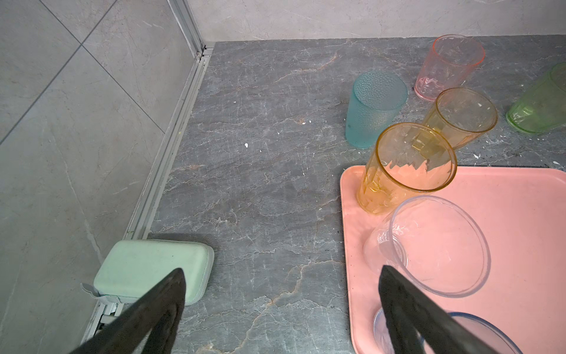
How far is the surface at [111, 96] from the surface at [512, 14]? ~906 mm
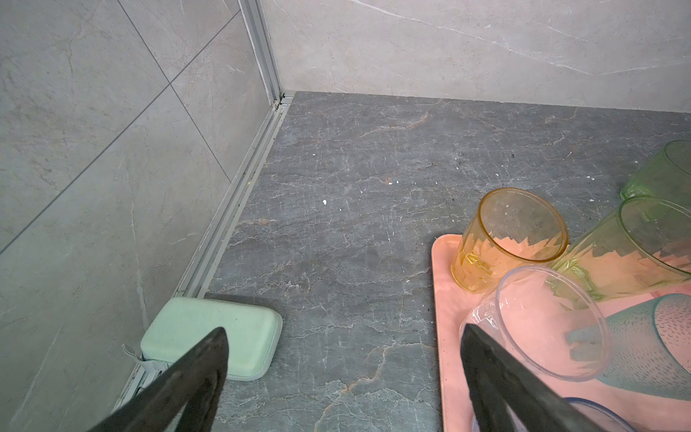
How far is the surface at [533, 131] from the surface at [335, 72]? ~473 mm
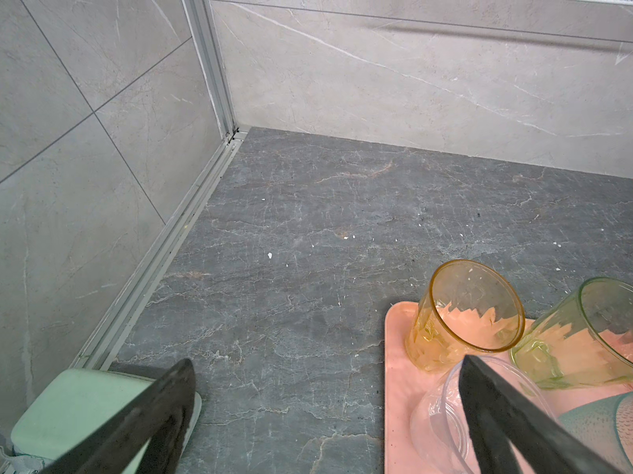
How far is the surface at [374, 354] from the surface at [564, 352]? ~199 mm
